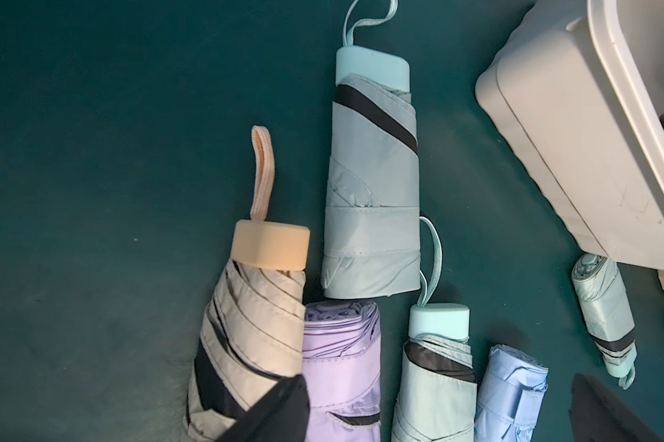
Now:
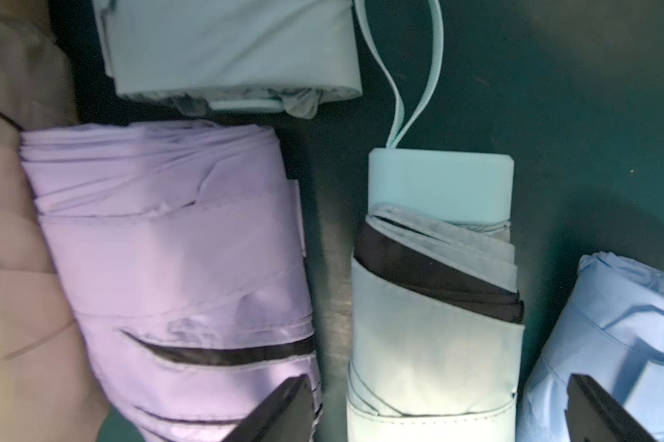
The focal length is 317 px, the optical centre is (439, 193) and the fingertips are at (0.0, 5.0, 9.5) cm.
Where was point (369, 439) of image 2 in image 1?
out of view
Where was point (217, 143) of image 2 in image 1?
[371, 316]
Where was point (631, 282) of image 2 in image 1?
[512, 357]
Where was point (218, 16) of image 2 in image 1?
[383, 269]
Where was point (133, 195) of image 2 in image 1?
[357, 345]
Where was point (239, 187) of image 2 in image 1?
[376, 335]
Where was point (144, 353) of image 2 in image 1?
[339, 422]
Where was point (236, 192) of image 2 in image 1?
[376, 337]
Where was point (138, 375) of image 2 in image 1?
[331, 436]
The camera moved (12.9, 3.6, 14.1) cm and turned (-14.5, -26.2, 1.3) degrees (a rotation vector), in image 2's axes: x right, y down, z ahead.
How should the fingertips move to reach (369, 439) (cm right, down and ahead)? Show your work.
In image 1: out of view, so can't triangulate
Depth by eye ≈ 10.6 cm
Right of the camera ≈ -2.3 cm
Down from the camera ≈ 7.7 cm
Offset = (right, down, depth) − fingertips = (-2.3, 7.7, 10.6) − (0.0, 5.0, 9.5) = (-2.3, 2.7, 1.1) cm
Would closing now pinch that exact spot? no
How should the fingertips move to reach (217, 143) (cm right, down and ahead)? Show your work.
In image 1: (371, 316)
Lens distortion: small
With the camera's turn undone = (371, 316) rotated by (14.5, 26.2, -1.3) degrees = (521, 230)
Shift in x = 521 − 217 = 304 px
Pixels from centre = 521 − 439 = 82 px
Depth = (focal length × move right − pixels from centre × move ahead) / shift = (317 × 12.9 − 82 × 14.1) / 304 = (4089.3 − 1156.2) / 304 = 2933.1 / 304 = 9.6 cm
Right of the camera = (x − centre x) × depth / focal length = (217 − 439) × 9.6 / 317 = -6.7 cm
Down from the camera = (y − centre y) × depth / focal length = (143 − 193) × 9.6 / 317 = -1.5 cm
Offset = (right, down, depth) − fingertips = (-6.7, -1.5, 9.6) − (0.0, 5.0, 9.5) = (-6.7, -6.5, 0.1) cm
Would closing now pinch that exact spot? no
